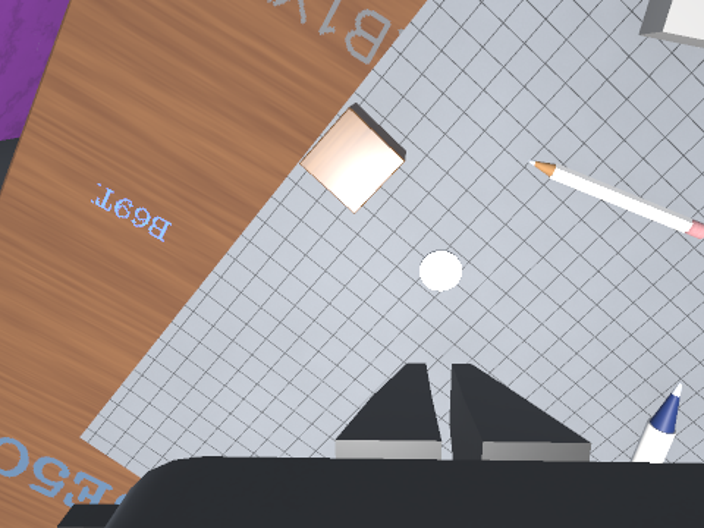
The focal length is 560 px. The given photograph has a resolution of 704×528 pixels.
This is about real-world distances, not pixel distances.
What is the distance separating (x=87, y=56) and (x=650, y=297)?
0.287 meters

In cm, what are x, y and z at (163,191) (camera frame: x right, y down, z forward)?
(-9.1, -3.5, 27.6)

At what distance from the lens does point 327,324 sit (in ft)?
0.955

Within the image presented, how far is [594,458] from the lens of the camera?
0.303m

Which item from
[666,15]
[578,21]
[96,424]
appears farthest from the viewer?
[96,424]

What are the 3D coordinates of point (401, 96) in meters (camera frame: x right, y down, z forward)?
(0.022, -0.075, 0.250)

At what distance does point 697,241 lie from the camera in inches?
10.17

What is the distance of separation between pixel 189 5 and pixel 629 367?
27.2cm

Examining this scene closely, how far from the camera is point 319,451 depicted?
1.042ft

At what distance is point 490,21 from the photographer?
0.777 ft

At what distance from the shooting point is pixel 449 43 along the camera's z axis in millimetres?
241

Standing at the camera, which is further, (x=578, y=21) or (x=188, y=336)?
(x=188, y=336)

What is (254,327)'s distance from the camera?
0.970 ft

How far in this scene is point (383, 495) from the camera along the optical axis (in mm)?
75

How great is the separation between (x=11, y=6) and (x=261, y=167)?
32.6 cm

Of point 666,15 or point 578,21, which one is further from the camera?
point 578,21

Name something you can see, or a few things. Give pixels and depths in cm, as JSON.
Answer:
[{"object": "coin", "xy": [440, 270], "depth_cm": 27.3}, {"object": "pencil", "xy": [622, 198], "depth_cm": 24.9}, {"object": "block", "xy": [354, 157], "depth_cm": 23.0}, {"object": "marker", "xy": [659, 431], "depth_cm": 27.9}]

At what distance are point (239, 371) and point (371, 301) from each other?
83 millimetres
